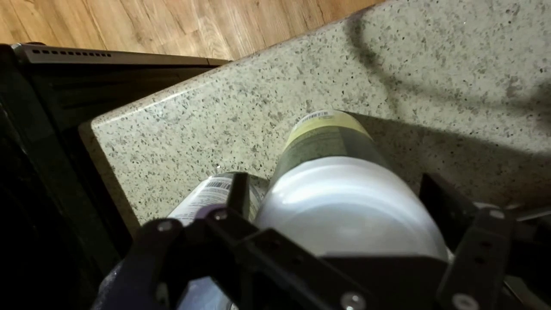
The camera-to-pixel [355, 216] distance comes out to 0.126 metres.
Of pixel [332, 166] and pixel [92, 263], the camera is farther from pixel [92, 263].
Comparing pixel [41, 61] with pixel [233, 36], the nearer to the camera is pixel [41, 61].
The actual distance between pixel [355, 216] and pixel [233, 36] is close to 1.120 metres.
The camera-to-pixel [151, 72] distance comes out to 0.575 metres.
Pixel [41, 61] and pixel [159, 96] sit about 0.138 metres from each other.
